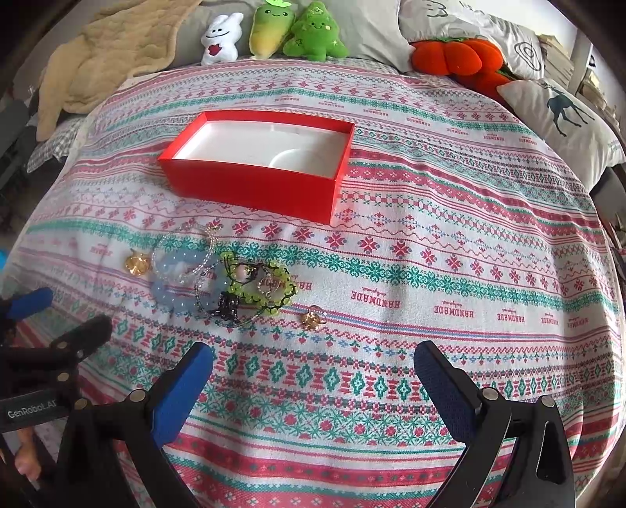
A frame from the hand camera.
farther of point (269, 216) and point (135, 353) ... point (269, 216)
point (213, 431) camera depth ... 5.0 inches
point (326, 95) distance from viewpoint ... 12.7 inches
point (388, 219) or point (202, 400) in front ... point (202, 400)
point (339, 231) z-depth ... 8.4 inches
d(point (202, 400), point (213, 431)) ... 1.0 inches
